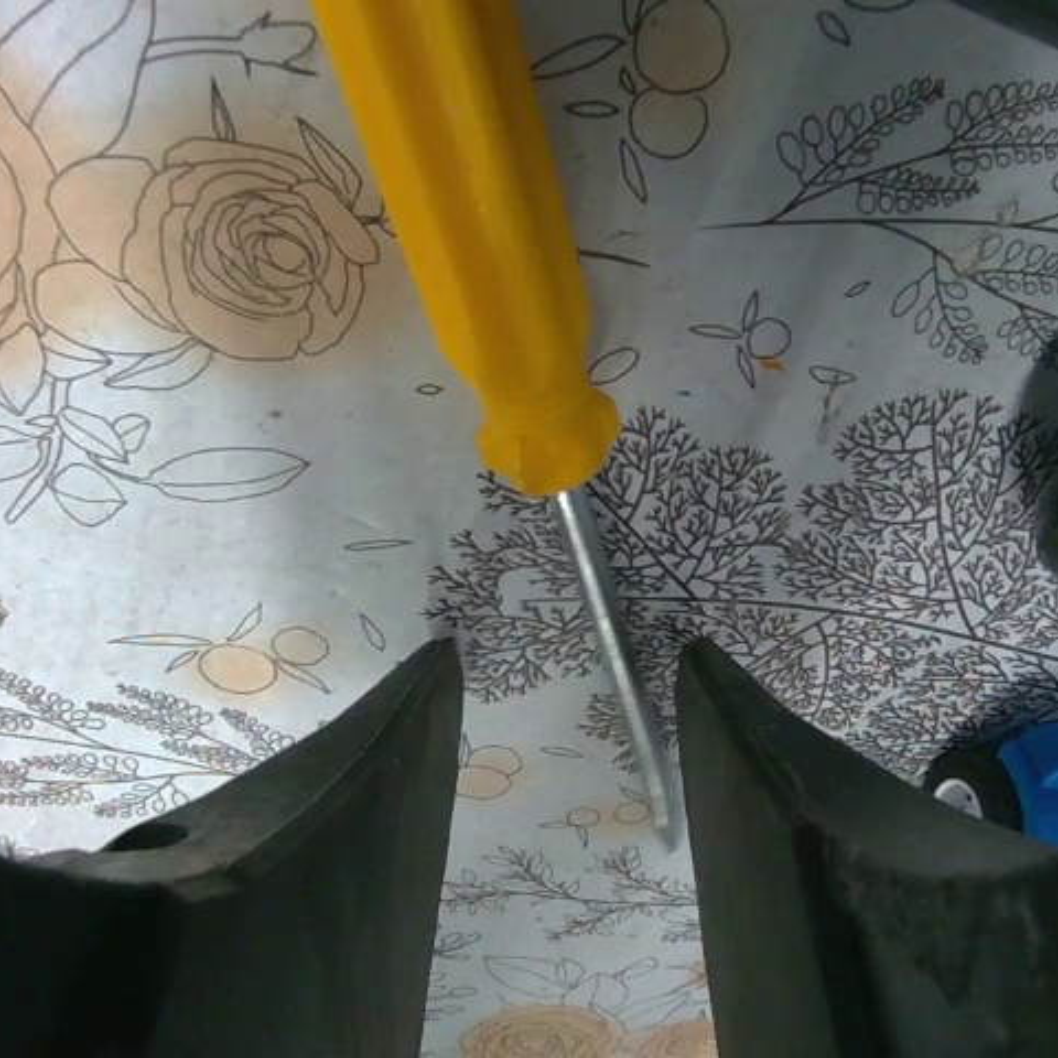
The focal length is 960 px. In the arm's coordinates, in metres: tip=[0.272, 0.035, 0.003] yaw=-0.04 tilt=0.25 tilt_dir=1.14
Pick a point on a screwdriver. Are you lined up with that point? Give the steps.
Screwdriver: at (428, 54)
Going straight down, the gripper lands at: (564, 645)
Error right in the picture ≈ -0.013 m
Error up in the picture ≈ 0.089 m
Picture right, in the arm's axes = (cos(yaw), sin(yaw)) = (cos(-0.04), sin(-0.04)) = (0.999, -0.040)
Picture up, in the arm's axes = (-sin(yaw), cos(yaw)) = (0.040, 0.999)
Move = error right · picture right + error up · picture up = -0.013 · (0.999, -0.040) + 0.089 · (0.040, 0.999) = (-0.009, 0.089) m
Target = tip + move = (0.272, 0.035) + (-0.009, 0.089) = (0.263, 0.124) m
Distance to move = √((-0.009)² + 0.089²) = 0.089 m
Lined up (within 0.02 m)? 0.089 ≥ 0.02, so no
